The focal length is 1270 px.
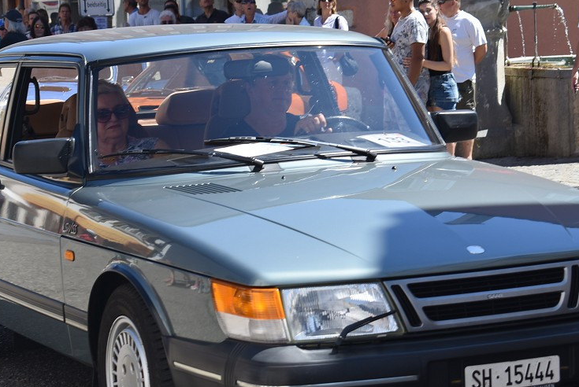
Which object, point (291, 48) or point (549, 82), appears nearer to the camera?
point (291, 48)

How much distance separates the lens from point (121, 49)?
5.47 meters

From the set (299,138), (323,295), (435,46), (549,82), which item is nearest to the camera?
(323,295)

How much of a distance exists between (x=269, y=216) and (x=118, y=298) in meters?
0.64

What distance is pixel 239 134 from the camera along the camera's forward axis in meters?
5.27

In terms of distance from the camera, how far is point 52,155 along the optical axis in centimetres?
506

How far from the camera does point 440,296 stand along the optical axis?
155 inches

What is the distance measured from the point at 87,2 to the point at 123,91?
42.0 ft

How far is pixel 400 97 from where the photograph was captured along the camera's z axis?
5.69m

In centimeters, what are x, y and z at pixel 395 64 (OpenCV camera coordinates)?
(49, -60, 588)

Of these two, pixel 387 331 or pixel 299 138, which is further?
pixel 299 138

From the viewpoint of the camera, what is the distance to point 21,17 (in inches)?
949

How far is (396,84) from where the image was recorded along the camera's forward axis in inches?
226

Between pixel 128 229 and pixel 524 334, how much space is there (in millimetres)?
1437

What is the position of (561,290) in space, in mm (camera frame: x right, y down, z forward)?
(875, 313, 4084)

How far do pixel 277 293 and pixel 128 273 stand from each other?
76 centimetres

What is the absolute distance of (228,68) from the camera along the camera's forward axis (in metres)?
5.44

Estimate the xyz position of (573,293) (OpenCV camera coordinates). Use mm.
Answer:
(919, 326, 4111)

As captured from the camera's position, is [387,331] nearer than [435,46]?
Yes

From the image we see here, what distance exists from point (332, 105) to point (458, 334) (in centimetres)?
176

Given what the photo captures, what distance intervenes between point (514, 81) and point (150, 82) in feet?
31.8

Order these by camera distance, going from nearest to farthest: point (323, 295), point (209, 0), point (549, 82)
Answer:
1. point (323, 295)
2. point (549, 82)
3. point (209, 0)

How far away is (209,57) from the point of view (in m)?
5.47
